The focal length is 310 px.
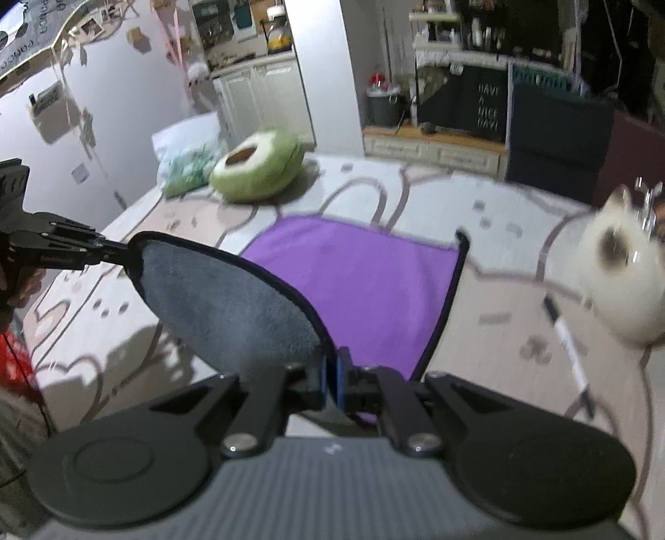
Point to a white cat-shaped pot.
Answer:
(624,287)

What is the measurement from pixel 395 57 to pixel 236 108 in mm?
1533

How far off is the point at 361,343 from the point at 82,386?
1.299 feet

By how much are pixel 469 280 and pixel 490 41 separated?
6.078 feet

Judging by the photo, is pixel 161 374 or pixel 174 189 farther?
pixel 174 189

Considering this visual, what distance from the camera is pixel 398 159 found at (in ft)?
6.920

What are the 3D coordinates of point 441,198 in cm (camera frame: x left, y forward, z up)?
(-17.5, 46.1, 13.4)

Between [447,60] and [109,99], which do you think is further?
[447,60]

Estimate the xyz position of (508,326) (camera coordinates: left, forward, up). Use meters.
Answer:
(-0.187, 0.287, -0.047)

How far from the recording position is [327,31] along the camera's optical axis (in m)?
1.585

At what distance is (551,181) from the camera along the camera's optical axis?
34.91 inches

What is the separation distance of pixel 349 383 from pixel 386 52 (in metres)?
2.605

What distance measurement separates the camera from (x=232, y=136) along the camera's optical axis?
110.71 inches

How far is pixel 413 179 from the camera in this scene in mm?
512

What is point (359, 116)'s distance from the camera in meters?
2.013

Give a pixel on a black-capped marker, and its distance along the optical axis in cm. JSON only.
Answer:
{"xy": [570, 349], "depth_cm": 24.6}

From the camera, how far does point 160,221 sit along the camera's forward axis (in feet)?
1.916

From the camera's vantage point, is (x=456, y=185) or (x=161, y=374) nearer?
(x=161, y=374)

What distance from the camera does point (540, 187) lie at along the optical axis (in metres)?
0.931
